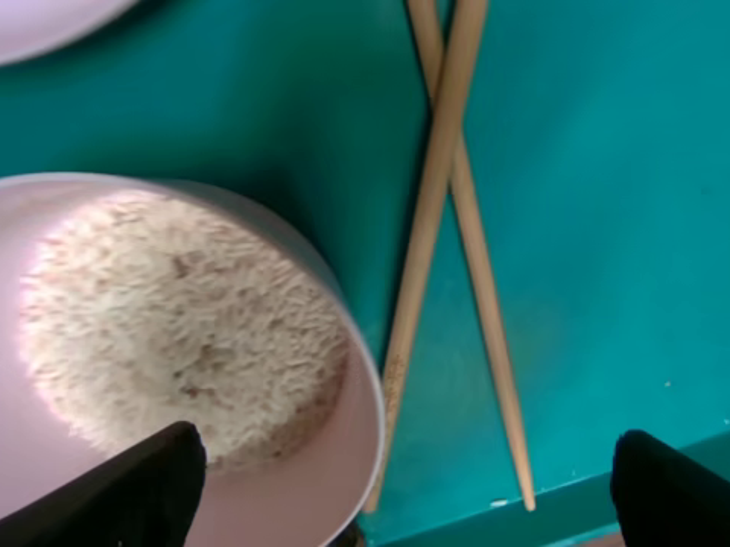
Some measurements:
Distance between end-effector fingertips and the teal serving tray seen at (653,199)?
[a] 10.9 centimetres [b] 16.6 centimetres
a
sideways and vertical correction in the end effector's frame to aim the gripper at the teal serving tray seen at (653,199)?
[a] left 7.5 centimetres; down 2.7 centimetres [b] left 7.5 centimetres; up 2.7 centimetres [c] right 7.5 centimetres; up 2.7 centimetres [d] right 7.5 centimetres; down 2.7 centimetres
c
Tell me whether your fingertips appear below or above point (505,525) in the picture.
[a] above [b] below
a
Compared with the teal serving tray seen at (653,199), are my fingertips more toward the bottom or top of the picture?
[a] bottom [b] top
a
